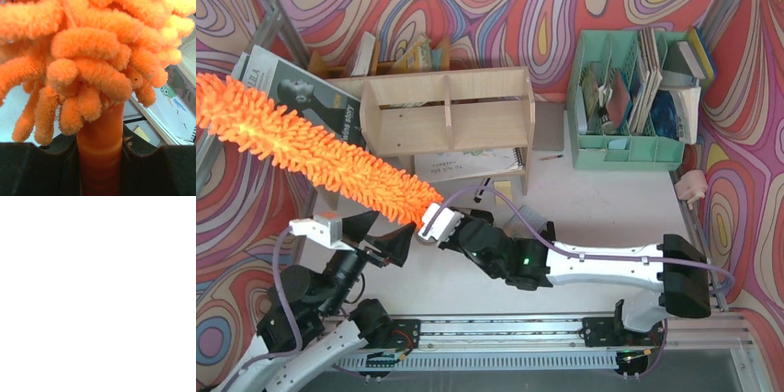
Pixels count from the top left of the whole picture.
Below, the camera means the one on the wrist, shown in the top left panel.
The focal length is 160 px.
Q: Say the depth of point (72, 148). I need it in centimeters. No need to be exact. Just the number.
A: 8
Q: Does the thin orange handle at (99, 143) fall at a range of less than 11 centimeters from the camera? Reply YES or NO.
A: YES
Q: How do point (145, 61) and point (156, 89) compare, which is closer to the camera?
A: point (145, 61)
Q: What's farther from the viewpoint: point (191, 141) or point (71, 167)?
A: point (191, 141)
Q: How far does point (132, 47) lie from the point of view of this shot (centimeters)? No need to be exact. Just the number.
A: 6
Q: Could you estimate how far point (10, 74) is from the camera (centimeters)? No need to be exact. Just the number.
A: 5
